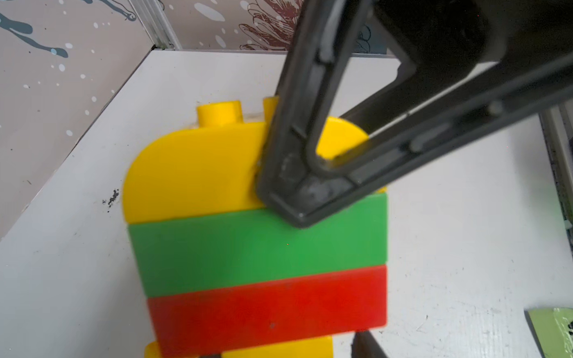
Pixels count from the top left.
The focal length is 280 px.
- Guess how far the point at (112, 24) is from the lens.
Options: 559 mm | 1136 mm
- 559 mm
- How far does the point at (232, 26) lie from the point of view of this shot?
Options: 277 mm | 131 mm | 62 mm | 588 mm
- 588 mm
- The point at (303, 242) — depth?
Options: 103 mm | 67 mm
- 67 mm
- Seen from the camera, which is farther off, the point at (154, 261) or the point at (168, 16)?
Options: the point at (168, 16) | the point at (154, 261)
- the point at (168, 16)
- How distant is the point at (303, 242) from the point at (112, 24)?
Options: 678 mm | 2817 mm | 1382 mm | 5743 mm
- 678 mm
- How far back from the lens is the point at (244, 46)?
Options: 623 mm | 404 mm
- 623 mm
